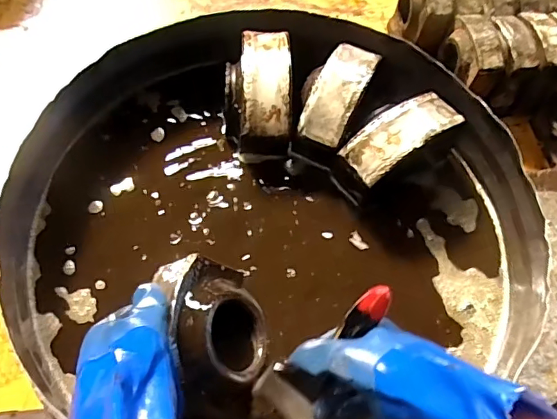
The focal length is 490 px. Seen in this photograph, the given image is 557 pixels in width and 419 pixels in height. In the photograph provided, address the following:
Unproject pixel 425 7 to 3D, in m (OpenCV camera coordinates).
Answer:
(0.323, -0.442, 1.077)

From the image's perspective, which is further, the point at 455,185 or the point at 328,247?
the point at 455,185

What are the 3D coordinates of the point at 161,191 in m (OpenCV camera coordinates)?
(-0.145, -0.023, 0.608)

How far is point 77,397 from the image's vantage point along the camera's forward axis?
0.345m

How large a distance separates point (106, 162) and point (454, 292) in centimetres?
45.4

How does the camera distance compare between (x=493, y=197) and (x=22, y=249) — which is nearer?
(x=22, y=249)

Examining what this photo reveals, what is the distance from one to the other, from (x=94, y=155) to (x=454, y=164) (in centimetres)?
47.3

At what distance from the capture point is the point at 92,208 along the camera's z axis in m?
0.588

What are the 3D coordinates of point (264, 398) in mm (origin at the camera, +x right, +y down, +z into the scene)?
(-14, 185, 482)

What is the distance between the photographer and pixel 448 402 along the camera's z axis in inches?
13.12

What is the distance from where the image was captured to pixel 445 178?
660mm

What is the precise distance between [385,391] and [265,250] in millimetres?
243

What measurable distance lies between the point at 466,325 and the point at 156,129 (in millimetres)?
454

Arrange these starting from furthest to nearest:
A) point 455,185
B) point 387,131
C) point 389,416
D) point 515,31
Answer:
point 515,31 → point 455,185 → point 387,131 → point 389,416

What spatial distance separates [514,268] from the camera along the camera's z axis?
22.79 inches

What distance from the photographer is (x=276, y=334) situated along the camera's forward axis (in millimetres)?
532

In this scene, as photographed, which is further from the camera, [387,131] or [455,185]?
[455,185]

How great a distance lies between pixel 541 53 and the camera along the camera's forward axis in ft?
3.288

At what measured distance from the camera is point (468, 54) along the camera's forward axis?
101.4 cm

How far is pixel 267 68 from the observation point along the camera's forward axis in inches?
24.12

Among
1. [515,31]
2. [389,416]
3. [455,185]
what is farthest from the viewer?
[515,31]

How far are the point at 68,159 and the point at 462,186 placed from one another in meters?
0.510

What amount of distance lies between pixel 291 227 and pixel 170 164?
17.5 centimetres
